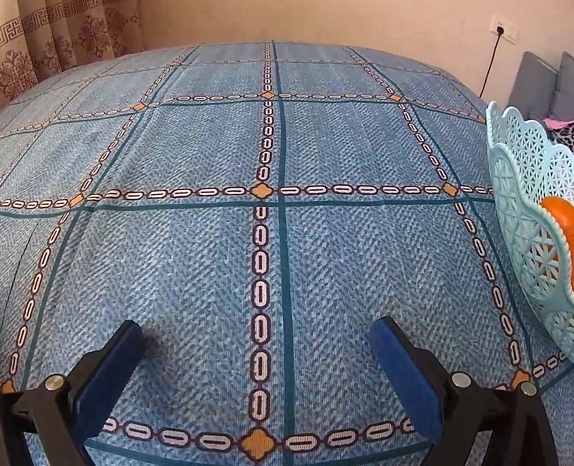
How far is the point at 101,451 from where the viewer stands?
0.068m

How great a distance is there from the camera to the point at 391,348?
0.093m

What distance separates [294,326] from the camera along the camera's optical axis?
0.114 meters

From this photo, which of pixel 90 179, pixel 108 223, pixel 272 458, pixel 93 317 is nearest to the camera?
pixel 272 458

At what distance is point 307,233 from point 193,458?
0.117 meters

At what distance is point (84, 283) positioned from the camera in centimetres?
11.6

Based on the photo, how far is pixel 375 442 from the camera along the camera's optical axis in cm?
8.4

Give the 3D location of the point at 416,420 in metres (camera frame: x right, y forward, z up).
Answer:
(0.043, 0.067, -0.058)

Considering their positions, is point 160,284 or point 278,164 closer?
point 160,284

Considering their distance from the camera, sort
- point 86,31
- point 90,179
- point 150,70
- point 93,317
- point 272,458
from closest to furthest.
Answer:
point 272,458 < point 93,317 < point 90,179 < point 150,70 < point 86,31

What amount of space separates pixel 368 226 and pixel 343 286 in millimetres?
41

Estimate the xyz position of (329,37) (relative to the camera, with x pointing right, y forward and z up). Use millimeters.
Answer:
(191, 913, 777)

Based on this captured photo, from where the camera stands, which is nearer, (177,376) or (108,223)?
(177,376)

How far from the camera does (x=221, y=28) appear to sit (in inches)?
34.28

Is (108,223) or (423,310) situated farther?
(108,223)

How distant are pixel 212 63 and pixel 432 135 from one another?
277mm

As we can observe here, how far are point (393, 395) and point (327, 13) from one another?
1.181 meters

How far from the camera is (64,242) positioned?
0.129 metres

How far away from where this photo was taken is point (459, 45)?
85.5 centimetres

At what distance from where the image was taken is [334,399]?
0.096 m

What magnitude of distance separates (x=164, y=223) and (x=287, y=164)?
0.283 ft

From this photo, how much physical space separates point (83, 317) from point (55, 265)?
0.141 feet

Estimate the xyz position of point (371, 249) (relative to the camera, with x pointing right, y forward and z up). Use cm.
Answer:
(4.4, 14.1, -0.8)
